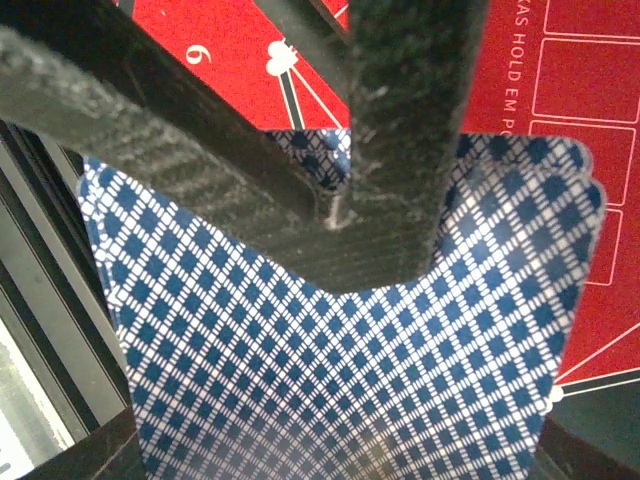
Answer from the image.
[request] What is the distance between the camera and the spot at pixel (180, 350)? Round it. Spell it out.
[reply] Two inches.
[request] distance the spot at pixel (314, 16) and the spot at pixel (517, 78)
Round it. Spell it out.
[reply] Five inches.
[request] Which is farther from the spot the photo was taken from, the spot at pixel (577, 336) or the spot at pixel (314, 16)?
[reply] The spot at pixel (577, 336).
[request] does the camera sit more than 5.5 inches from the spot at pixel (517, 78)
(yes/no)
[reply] Yes.
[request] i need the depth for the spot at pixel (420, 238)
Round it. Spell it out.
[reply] Two inches.
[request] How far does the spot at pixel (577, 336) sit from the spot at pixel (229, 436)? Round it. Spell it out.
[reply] Seven inches.
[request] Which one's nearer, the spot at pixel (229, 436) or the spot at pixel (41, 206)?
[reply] The spot at pixel (229, 436).
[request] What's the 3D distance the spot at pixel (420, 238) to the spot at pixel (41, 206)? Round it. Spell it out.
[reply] Nine inches.
